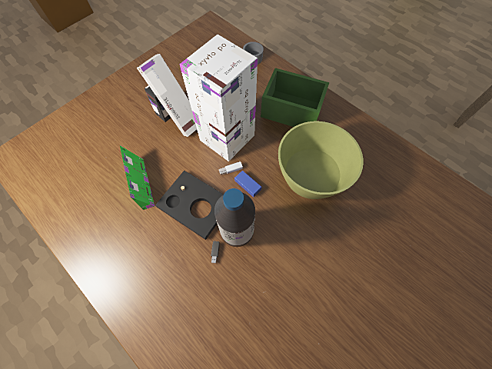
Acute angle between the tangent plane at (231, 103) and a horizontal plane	90 degrees
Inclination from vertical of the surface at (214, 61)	90 degrees
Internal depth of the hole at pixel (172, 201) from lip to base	1.0 cm
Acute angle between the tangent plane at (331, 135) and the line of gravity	15 degrees
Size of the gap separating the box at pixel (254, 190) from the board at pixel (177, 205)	3.8 cm
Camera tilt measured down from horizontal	65 degrees
